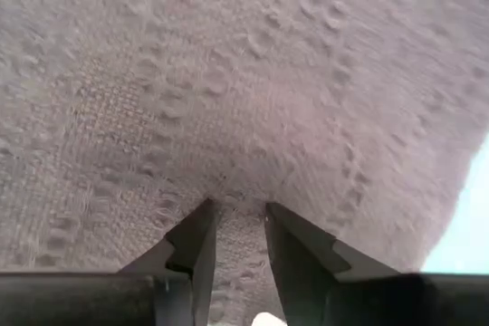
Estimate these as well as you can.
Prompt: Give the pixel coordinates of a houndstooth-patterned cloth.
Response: No houndstooth-patterned cloth in view, so I can't say.

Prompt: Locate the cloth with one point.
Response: (236, 227)

